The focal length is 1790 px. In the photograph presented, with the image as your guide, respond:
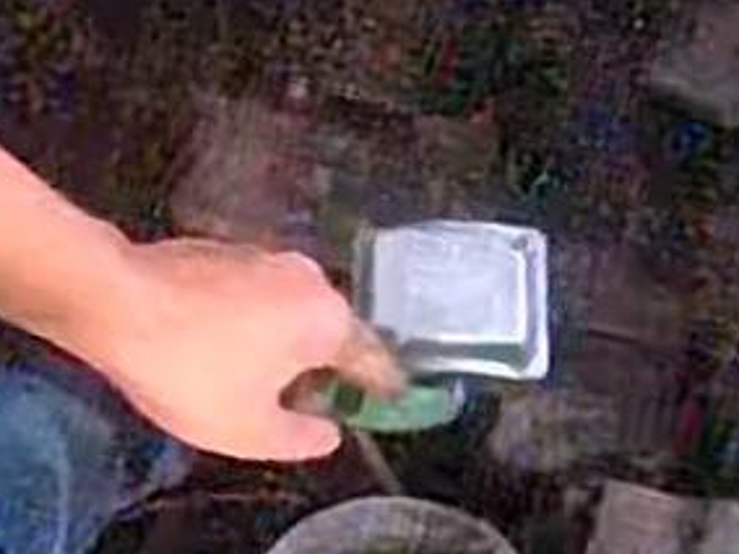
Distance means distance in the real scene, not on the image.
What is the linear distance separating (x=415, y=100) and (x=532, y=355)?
0.624m

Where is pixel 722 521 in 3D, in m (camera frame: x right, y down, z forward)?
(0.136, 0.095, 0.700)

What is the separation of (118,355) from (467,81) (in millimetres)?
814

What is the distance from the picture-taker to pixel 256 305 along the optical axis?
60.2 cm

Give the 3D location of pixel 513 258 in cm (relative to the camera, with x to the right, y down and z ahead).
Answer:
(6.3, -0.8, 79.0)

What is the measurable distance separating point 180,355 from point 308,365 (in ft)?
0.203

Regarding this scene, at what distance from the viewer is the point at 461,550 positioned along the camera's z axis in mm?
722

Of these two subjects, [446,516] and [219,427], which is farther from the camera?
[446,516]

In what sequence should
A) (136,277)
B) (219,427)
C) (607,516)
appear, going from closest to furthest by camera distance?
(136,277), (219,427), (607,516)

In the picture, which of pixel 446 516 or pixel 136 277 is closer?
pixel 136 277

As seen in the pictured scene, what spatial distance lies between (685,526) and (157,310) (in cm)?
24.8

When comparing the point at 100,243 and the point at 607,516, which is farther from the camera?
the point at 607,516

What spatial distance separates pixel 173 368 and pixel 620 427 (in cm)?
28.3

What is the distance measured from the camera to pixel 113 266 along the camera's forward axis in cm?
56.9

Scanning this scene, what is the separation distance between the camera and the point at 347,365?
67.2 centimetres

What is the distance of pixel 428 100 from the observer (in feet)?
4.518

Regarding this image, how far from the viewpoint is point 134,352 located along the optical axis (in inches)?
22.90

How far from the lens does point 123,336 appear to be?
22.59 inches

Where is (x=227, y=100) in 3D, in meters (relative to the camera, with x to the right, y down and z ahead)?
(-0.118, -0.148, 1.491)

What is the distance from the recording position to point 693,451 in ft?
2.583

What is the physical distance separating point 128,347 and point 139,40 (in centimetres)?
94.4

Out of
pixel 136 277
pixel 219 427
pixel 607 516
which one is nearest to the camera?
pixel 136 277

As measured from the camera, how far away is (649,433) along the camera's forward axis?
31.79 inches
